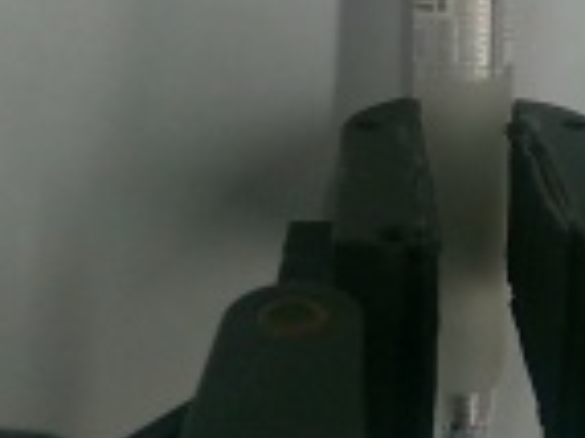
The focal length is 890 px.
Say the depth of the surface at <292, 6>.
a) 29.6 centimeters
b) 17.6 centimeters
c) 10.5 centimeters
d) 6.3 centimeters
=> c
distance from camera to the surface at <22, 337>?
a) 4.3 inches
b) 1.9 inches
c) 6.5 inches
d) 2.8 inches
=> a
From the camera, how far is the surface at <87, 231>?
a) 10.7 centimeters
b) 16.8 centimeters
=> a
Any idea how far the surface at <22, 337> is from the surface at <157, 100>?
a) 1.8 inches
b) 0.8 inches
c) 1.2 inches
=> c
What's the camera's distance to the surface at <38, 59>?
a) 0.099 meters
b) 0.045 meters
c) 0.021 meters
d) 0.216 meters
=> a
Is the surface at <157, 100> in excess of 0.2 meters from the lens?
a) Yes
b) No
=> b
